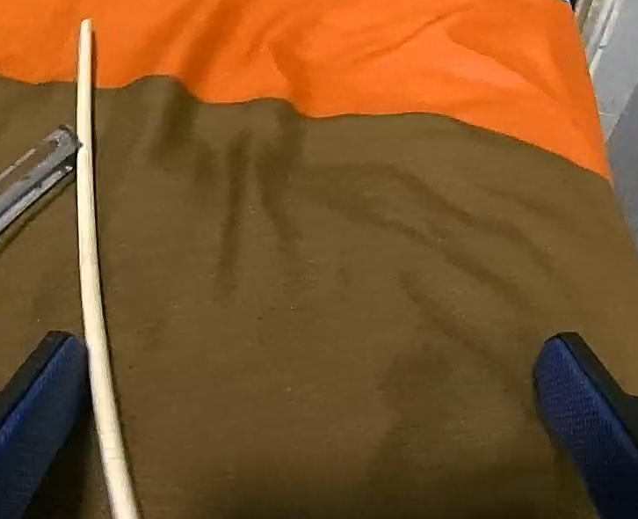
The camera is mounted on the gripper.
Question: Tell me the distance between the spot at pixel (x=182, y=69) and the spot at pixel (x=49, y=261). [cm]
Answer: about 8.4 centimetres

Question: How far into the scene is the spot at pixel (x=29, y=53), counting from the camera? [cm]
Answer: about 18.0 centimetres

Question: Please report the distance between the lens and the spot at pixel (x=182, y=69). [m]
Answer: about 0.173 metres

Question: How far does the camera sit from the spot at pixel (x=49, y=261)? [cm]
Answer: about 12.8 centimetres

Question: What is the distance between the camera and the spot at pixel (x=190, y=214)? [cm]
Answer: about 13.9 centimetres

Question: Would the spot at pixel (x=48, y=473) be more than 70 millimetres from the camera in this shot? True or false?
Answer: true

